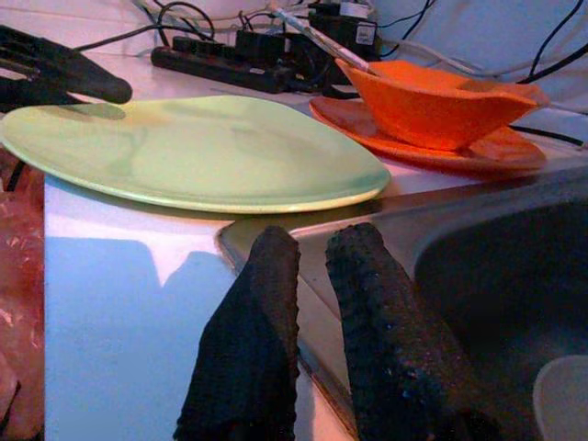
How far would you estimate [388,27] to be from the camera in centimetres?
65.8

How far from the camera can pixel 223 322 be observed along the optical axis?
6.8cm

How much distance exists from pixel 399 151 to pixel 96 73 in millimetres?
226

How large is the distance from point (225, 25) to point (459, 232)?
643 millimetres

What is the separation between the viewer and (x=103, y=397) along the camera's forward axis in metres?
0.097

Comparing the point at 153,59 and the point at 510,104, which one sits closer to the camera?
the point at 510,104

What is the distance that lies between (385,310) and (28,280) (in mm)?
381

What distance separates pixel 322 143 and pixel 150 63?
0.444 meters

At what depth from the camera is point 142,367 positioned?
0.106 meters

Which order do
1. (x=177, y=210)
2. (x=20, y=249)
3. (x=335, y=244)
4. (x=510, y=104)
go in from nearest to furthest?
(x=335, y=244) < (x=177, y=210) < (x=510, y=104) < (x=20, y=249)

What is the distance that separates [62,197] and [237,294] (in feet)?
0.499

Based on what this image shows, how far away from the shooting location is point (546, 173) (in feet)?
1.061

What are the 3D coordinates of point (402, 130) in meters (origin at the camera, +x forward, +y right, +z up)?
(0.325, 0.097, 0.077)

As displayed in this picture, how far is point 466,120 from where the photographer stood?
0.290 m

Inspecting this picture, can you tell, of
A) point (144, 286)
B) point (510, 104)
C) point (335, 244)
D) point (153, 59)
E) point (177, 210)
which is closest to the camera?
point (335, 244)

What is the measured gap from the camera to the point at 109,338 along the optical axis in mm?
113

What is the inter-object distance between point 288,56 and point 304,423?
55.4cm

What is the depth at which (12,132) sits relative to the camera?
20.1 centimetres

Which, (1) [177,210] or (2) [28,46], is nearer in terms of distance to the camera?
(1) [177,210]

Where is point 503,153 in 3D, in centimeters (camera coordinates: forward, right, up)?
(32.5, 18.7, 5.7)

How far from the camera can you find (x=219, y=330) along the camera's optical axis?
6.7 cm

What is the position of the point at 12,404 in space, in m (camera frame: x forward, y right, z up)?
(0.372, -0.286, -0.190)

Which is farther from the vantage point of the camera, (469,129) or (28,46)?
(469,129)
